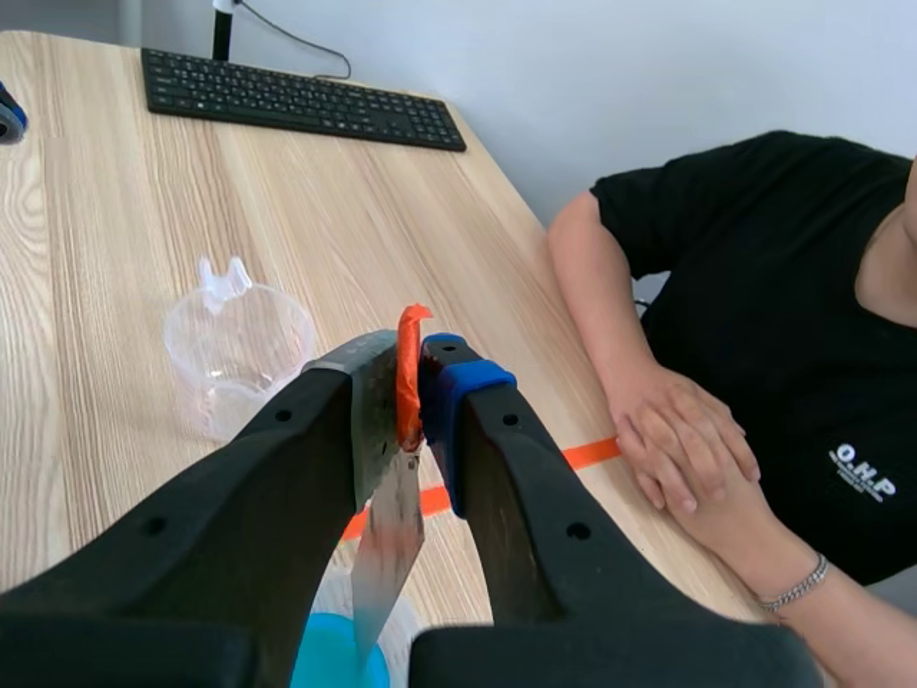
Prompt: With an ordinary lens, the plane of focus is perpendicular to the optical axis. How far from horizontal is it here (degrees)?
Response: around 47°

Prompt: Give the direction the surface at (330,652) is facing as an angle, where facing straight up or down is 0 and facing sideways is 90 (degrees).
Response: around 20°

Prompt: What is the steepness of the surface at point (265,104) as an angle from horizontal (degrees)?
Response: around 3°

